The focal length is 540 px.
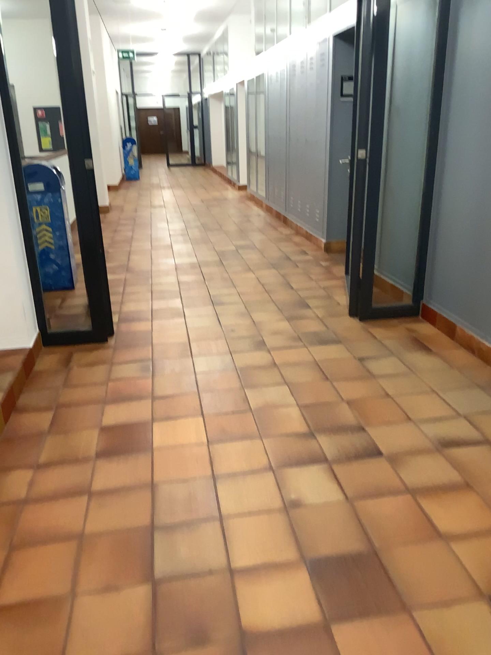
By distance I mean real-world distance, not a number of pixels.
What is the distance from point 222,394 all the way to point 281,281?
218 centimetres

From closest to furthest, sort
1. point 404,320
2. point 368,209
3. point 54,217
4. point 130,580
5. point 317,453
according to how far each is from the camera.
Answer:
1. point 130,580
2. point 317,453
3. point 368,209
4. point 404,320
5. point 54,217

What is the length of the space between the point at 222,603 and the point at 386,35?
3221 mm

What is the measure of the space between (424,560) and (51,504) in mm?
1397

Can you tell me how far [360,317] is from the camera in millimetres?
3900

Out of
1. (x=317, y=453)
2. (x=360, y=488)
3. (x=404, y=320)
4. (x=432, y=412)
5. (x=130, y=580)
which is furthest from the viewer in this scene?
(x=404, y=320)

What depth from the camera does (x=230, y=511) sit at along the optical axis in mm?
2061

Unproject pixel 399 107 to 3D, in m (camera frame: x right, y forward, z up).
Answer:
(1.07, 3.78, 1.48)

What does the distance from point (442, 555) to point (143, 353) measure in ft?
7.30

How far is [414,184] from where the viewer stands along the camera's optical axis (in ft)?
12.9

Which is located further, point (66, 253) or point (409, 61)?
point (66, 253)

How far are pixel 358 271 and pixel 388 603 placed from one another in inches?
98.1

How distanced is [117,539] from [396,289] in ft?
9.99

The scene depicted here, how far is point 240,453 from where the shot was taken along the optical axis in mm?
2426

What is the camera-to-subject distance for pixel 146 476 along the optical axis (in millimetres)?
2281

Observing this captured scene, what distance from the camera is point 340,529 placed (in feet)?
6.42

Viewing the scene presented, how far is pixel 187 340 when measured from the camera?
371 cm

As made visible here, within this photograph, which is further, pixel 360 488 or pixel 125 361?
pixel 125 361

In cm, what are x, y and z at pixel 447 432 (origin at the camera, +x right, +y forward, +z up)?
(95, 254, -52)

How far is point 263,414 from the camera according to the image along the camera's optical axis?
9.00 feet

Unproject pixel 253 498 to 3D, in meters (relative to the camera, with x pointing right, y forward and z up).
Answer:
(0.03, 2.13, -0.70)

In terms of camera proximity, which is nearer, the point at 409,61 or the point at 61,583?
the point at 61,583

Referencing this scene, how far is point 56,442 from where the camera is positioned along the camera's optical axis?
2551 millimetres
